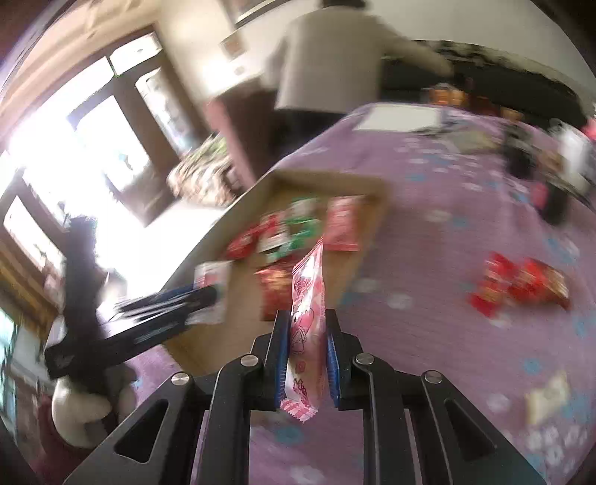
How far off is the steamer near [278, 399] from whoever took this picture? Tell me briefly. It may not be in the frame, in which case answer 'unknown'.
unknown
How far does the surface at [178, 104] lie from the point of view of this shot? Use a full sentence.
Seen from the camera, the surface at [178, 104] lies at a depth of 2268mm.
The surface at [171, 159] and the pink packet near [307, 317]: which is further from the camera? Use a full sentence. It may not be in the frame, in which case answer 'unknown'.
As for the surface at [171, 159] and the pink packet near [307, 317], the farther away is the surface at [171, 159].
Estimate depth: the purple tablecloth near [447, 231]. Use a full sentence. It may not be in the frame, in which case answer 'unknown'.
The estimated depth of the purple tablecloth near [447, 231] from the camera is 229mm.
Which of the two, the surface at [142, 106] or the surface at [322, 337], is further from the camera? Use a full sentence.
When the surface at [142, 106] and the surface at [322, 337] are compared by camera distance, the farther is the surface at [142, 106].
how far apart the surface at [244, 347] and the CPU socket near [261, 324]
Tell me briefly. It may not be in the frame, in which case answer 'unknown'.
unknown
